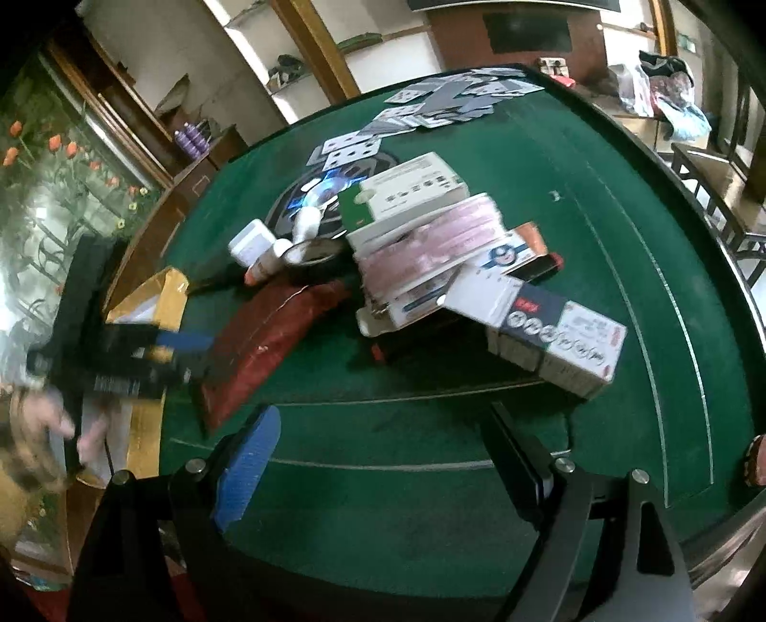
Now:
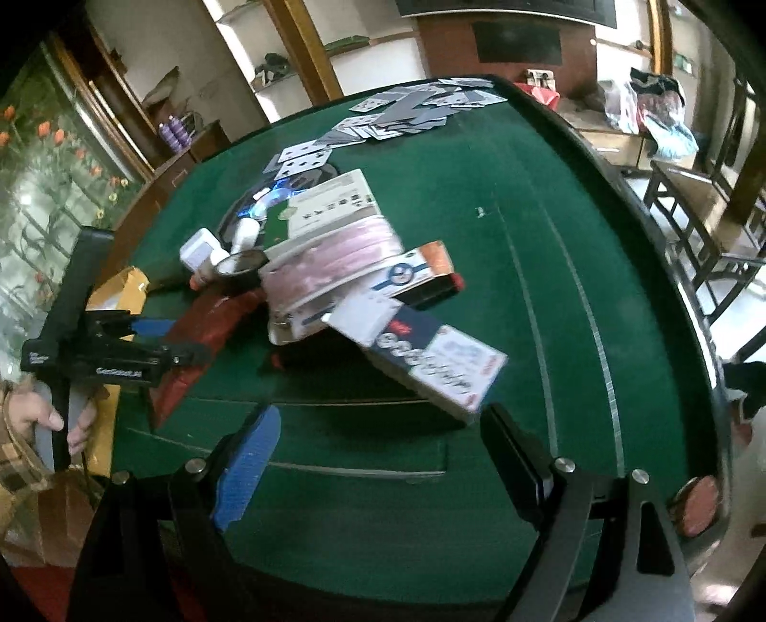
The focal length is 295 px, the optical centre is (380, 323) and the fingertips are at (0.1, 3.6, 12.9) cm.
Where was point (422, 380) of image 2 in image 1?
[560, 356]
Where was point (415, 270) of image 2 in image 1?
[517, 251]
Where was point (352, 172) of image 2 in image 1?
[426, 155]
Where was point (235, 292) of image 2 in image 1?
[308, 283]
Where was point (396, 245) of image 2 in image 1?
[502, 224]
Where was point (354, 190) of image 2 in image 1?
[436, 172]
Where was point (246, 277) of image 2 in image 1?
[319, 267]
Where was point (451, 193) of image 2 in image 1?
[522, 178]
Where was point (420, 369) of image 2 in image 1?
[557, 345]
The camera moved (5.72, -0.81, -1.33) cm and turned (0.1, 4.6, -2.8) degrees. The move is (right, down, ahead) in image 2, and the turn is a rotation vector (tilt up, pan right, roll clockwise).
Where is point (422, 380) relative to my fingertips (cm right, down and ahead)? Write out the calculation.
In image 1: (560, 356)
Lens distortion: too large to triangulate
Estimated depth ~ 14.8 cm
Right of the camera = (x - centre x) * depth / focal length = (422 - 380) * 14.8 / 295 = 2.1 cm
Down from the camera = (y - centre y) * depth / focal length = (380 - 323) * 14.8 / 295 = 2.9 cm
From the fingertips = (right, down, depth) - fingertips = (2.1, 2.9, 14.8) - (0.1, 3.6, 12.9) = (2.0, -0.7, 1.9) cm
Is that point where the fingertips would close? no
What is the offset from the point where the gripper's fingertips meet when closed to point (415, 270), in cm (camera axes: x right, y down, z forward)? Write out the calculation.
In image 1: (517, 251)
Lens distortion: too large to triangulate
Estimated depth ~ 20.6 cm
Right of the camera = (x - centre x) * depth / focal length = (415 - 380) * 20.6 / 295 = 2.4 cm
Down from the camera = (y - centre y) * depth / focal length = (270 - 323) * 20.6 / 295 = -3.7 cm
From the fingertips = (right, down, depth) - fingertips = (2.4, -3.7, 20.6) - (0.1, 3.6, 12.9) = (2.3, -7.3, 7.7) cm
Is that point where the fingertips would close? no
